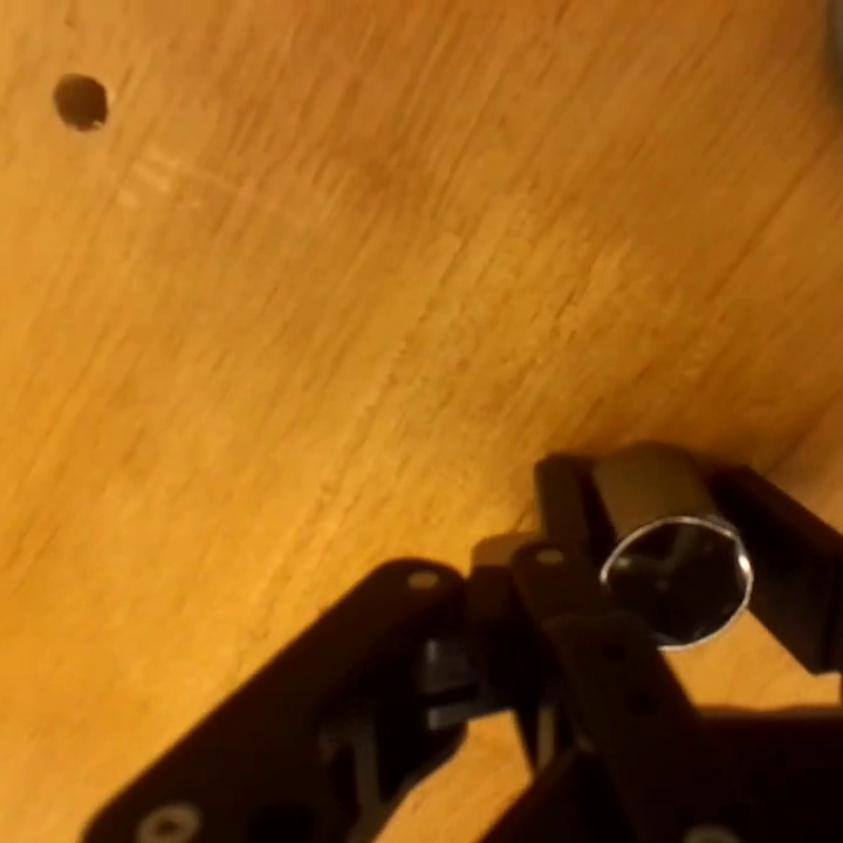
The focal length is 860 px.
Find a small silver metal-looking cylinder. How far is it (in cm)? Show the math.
Position in the image: (674, 575)
Endpoints: (609, 457), (716, 635)
Apparent size = √((716 − 609)² + (635 − 457)²) = 208 px
Real size ≈ 3.7 cm
Depth = focal length × real size ÷ apparent size = 860 × 3.7 ÷ 208 = 15.3 cm
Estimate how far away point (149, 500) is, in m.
0.184
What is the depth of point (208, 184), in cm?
15.7
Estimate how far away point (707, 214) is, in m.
0.150
